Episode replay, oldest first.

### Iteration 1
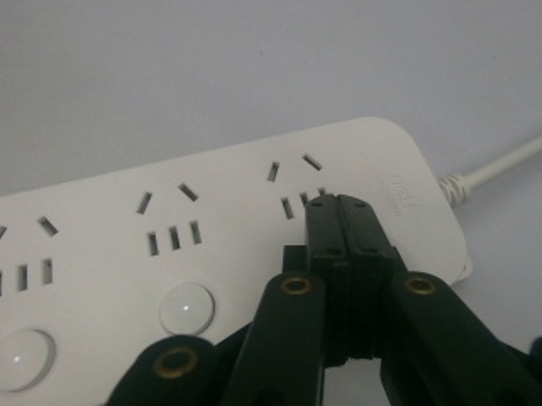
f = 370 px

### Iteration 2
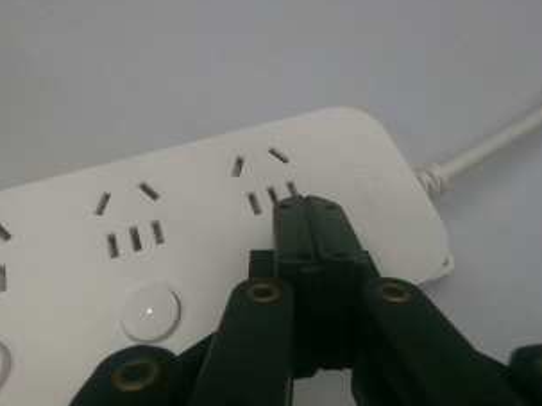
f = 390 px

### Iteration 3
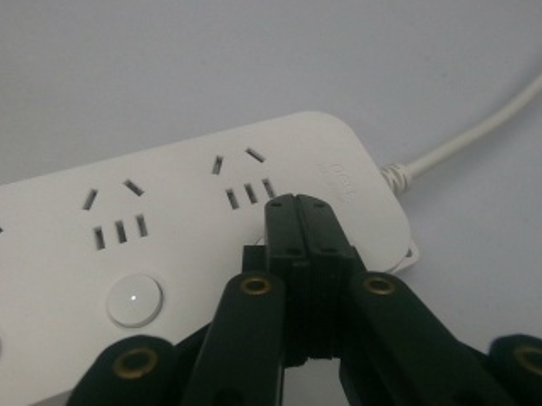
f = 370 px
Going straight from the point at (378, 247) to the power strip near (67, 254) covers four inches.
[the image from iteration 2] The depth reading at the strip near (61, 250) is four inches.
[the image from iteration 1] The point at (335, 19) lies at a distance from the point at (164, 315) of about seven inches.
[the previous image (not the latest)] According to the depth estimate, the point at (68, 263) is four inches from the camera.
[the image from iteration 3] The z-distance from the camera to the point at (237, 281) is three inches.
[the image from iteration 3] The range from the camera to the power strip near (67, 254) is four inches.
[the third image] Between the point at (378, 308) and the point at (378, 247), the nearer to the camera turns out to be the point at (378, 308).
